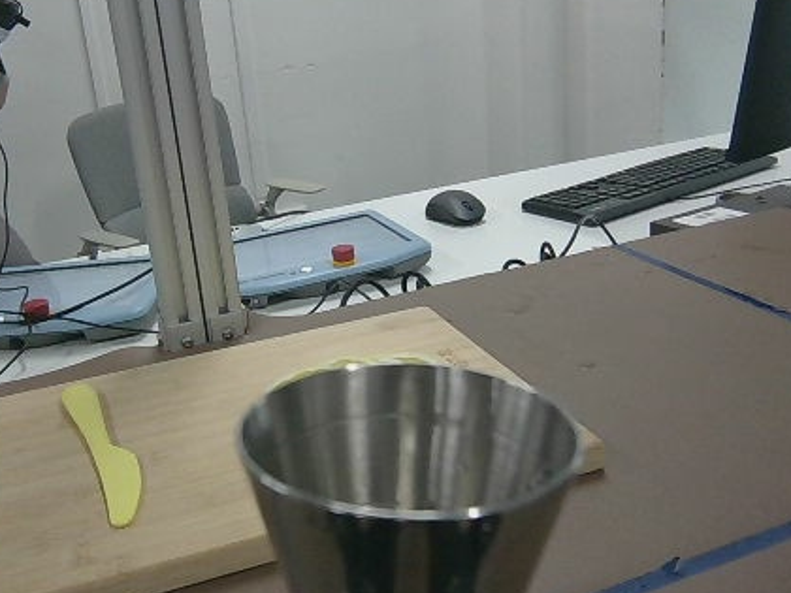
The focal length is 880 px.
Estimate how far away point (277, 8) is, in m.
2.56
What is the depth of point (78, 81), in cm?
242.1
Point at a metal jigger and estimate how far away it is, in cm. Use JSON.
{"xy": [411, 480], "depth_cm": 17.4}
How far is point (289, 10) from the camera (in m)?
2.58
